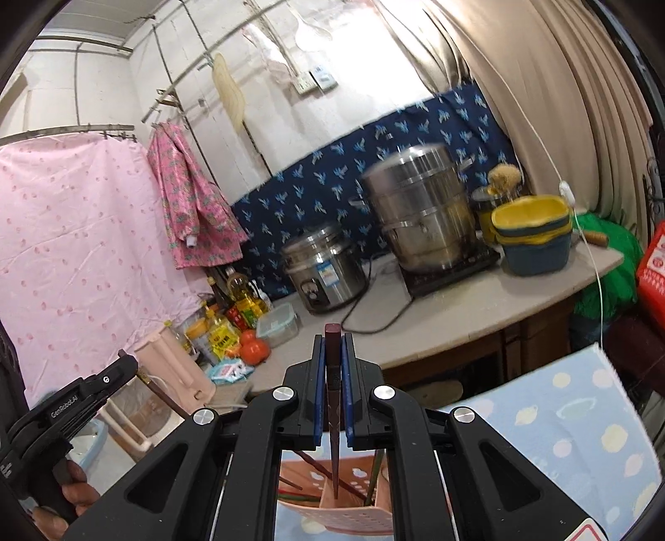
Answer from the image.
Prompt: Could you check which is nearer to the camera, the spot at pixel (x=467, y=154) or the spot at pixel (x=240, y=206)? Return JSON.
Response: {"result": "spot at pixel (x=467, y=154)"}

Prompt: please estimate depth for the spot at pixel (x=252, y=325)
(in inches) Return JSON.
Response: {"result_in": 37.9}

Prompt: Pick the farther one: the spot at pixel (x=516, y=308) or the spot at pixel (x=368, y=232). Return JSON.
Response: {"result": "spot at pixel (x=368, y=232)"}

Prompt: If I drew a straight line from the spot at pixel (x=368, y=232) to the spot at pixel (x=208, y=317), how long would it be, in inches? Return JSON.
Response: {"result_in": 28.0}

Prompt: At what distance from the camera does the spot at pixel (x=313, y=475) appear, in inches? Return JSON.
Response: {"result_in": 10.1}

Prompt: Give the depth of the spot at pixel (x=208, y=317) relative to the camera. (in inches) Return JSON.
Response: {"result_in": 33.2}

